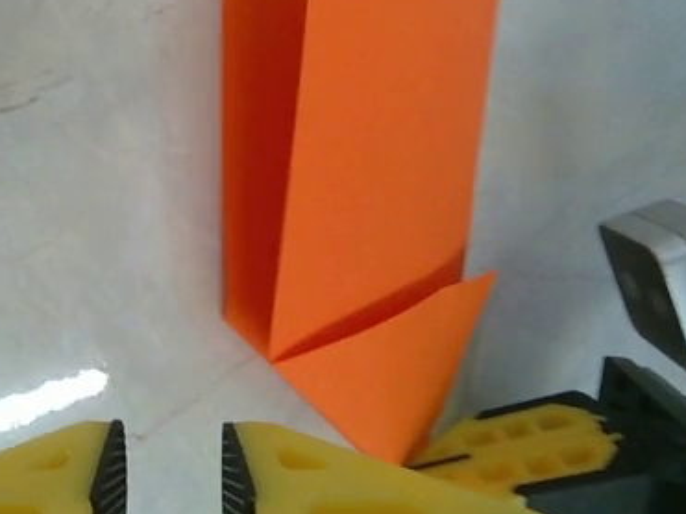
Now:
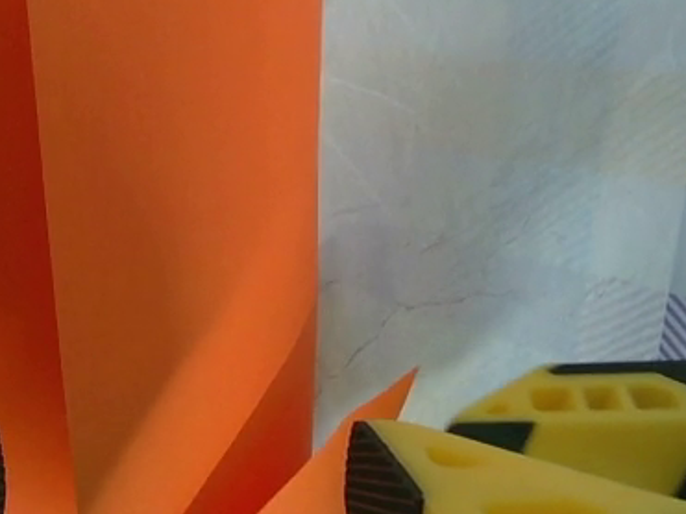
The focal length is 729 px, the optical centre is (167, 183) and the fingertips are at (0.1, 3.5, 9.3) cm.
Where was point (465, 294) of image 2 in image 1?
[567, 274]
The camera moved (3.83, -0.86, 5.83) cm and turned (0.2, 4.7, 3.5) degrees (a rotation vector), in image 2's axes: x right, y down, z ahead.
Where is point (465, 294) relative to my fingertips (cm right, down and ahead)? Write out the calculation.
Match in image 1: (567, 274)
Lens distortion: small
Corrected for the turn = (567, 274) rotated by (-0.2, -4.7, -3.5) degrees = (497, 251)
Disparity in y = 251 - 294 = -43 px
Pixels from centre = 251 - 183 = 68 px
Depth = (focal length * move down - pixels from centre * move ahead) / disparity = (729 * (-0.86) - 68 * 5.83) / (-43) = (-626.94 - 396.44) / (-43) = -1023.38 / (-43) = 23.8 cm
Right of the camera = (x - centre x) * depth / focal length = (465 - 167) * 23.8 / 729 = 9.7 cm
Down from the camera = (y - centre y) * depth / focal length = (294 - 183) * 23.8 / 729 = 3.6 cm
Offset = (right, down, depth) - fingertips = (9.7, 3.6, 23.8) - (0.1, 3.5, 9.3) = (9.6, 0.1, 14.5) cm
Between the fingers? no
